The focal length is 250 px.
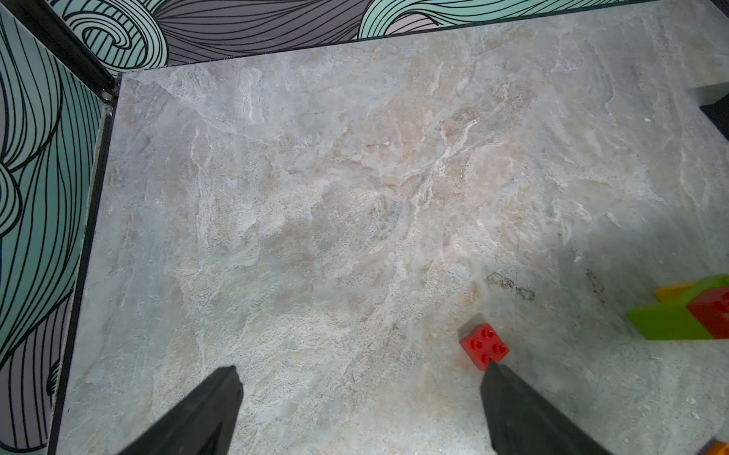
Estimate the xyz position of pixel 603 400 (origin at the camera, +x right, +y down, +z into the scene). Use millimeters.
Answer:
(246, 160, 257)

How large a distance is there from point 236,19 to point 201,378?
0.495m

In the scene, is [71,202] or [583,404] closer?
[583,404]

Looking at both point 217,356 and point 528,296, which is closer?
point 217,356

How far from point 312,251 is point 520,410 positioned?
0.869 ft

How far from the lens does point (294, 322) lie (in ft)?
0.939

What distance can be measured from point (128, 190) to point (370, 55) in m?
0.416

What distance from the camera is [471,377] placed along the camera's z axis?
0.873 feet

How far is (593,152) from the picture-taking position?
0.372 metres

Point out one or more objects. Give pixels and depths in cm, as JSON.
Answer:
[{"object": "red square brick", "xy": [483, 347], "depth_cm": 26.2}]

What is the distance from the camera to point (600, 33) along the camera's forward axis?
1.543ft

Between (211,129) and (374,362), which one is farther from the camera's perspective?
(211,129)

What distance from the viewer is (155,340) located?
28.0cm

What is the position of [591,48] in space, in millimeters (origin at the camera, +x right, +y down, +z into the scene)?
(412, -306, 455)

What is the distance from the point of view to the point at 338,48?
447 mm

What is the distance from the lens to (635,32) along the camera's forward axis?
0.473 metres

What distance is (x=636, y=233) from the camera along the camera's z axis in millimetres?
325

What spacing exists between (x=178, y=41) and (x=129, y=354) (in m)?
0.451
